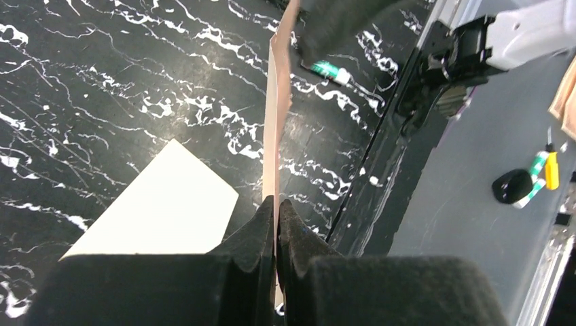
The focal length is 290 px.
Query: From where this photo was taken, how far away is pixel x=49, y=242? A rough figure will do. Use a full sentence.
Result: As far as I can tell, pixel x=49, y=242 is 38 centimeters from the camera.
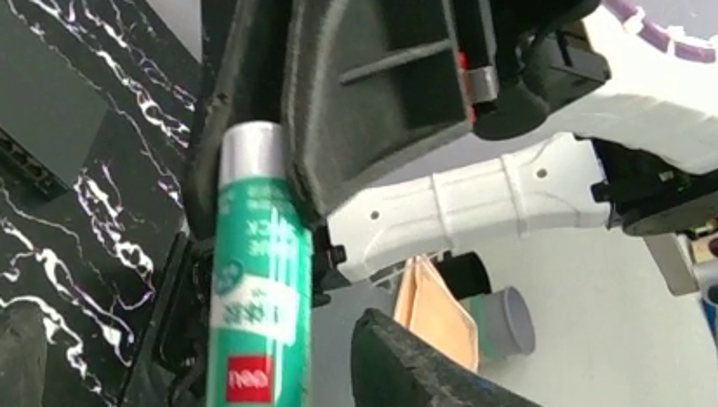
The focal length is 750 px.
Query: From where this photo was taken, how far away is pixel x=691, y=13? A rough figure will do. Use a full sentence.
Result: As far as I can tell, pixel x=691, y=13 is 77 centimeters from the camera.
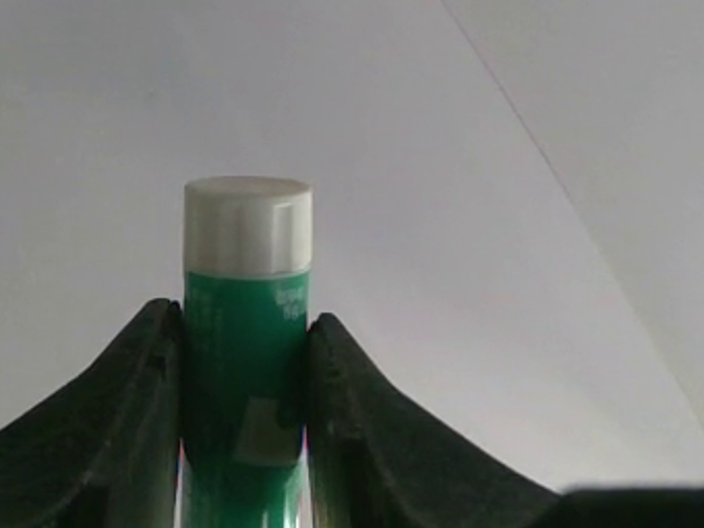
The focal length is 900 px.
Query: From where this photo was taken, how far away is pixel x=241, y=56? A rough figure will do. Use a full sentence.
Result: As far as I can tell, pixel x=241, y=56 is 79 centimeters from the camera.
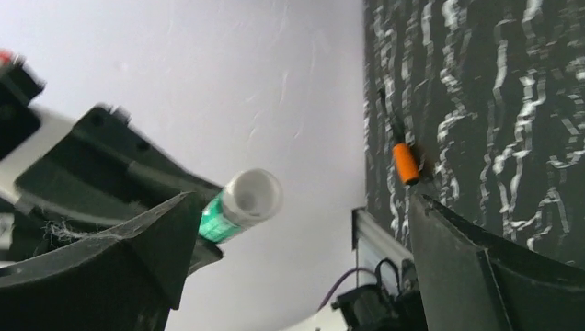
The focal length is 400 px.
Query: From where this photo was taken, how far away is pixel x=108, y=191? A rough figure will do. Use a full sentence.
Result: As far as I can tell, pixel x=108, y=191 is 23 centimeters from the camera.
